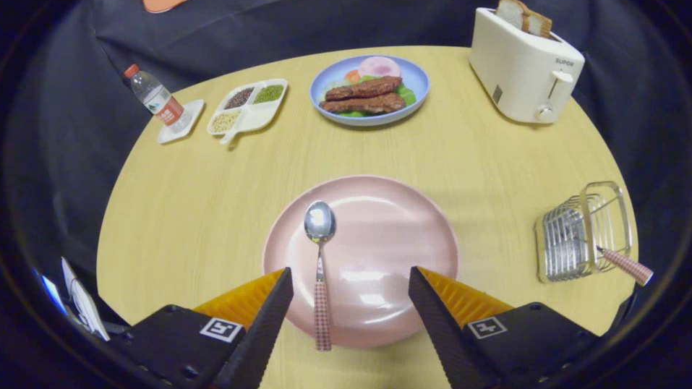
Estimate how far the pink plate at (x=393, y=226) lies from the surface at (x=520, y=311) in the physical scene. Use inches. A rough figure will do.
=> That's roughly 8 inches.
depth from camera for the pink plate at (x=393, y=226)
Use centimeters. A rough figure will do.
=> Looks like 25 centimeters.
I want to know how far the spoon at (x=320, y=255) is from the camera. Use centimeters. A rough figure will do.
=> About 25 centimeters from the camera.
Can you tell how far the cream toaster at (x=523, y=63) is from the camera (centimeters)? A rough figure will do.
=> I'd estimate 19 centimeters.
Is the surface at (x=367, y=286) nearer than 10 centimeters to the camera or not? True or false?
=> False.
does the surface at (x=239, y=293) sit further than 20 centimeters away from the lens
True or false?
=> False.
